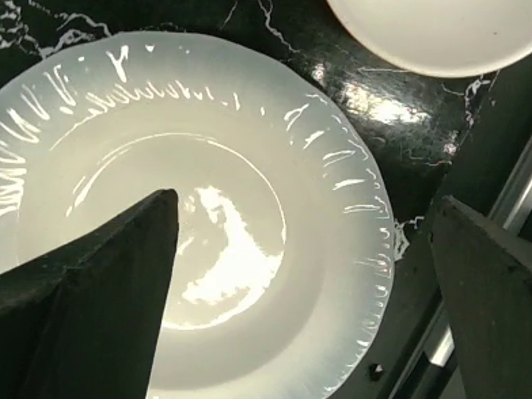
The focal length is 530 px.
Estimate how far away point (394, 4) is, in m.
0.241
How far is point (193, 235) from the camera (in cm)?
27.5
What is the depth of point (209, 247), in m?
0.277
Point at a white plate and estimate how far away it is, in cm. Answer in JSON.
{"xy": [282, 272], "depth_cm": 27.7}
